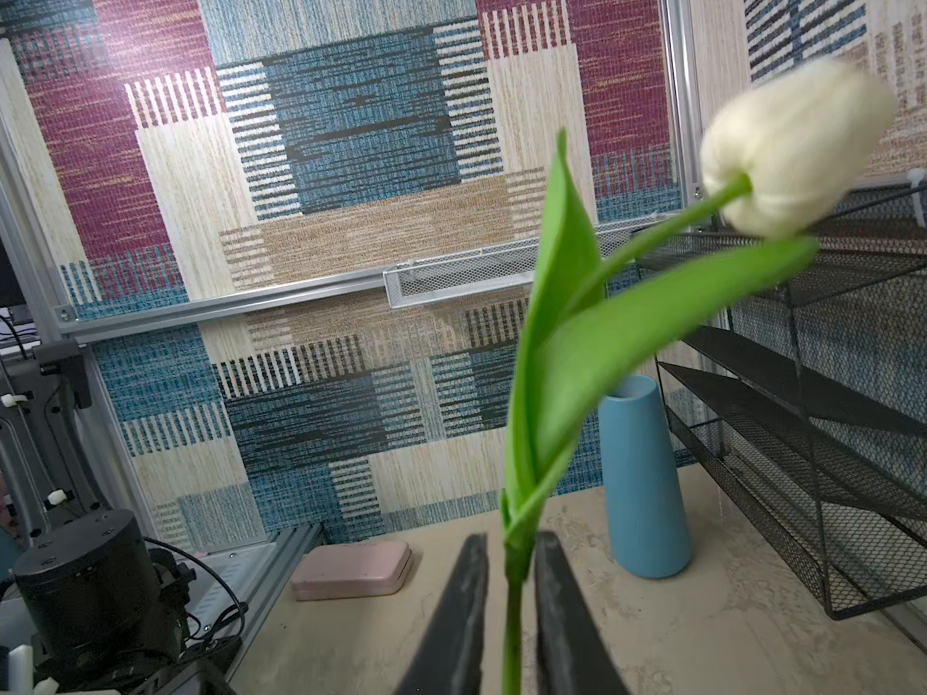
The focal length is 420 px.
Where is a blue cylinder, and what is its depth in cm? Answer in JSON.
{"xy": [643, 496], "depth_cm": 47.5}
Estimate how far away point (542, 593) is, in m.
0.075
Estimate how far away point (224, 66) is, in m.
0.613
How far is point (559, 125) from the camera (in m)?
0.658
